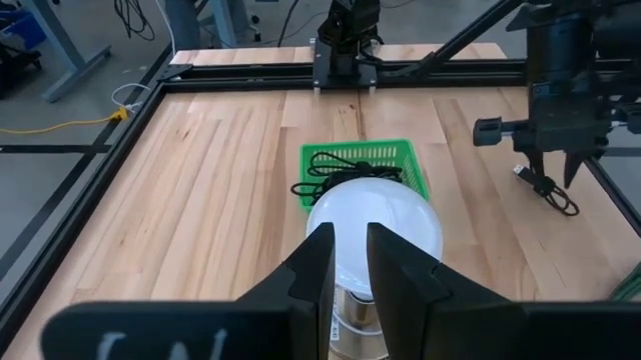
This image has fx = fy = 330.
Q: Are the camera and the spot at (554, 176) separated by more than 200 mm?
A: Yes
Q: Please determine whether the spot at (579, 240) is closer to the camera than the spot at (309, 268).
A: No
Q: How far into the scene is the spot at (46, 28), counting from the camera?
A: 2190 mm
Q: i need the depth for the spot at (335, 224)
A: 228 mm
